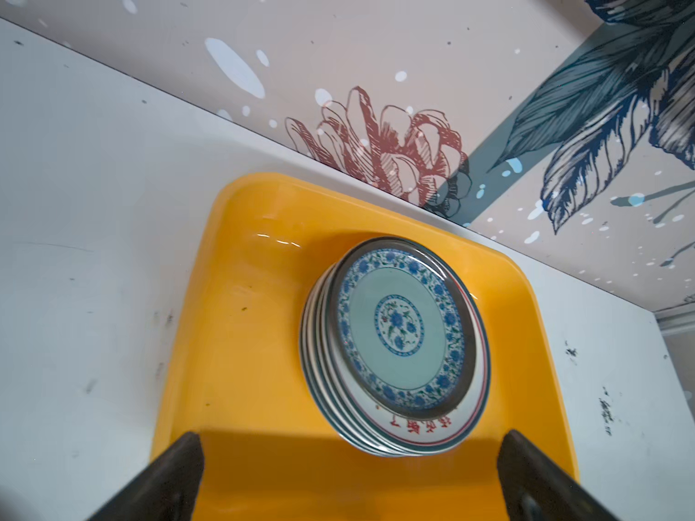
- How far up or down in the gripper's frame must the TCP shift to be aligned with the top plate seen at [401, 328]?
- down 85 mm
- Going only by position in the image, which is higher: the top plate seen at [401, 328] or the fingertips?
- the top plate seen at [401, 328]
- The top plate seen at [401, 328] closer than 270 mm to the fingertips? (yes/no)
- yes
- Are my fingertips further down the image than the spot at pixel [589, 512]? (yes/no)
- no
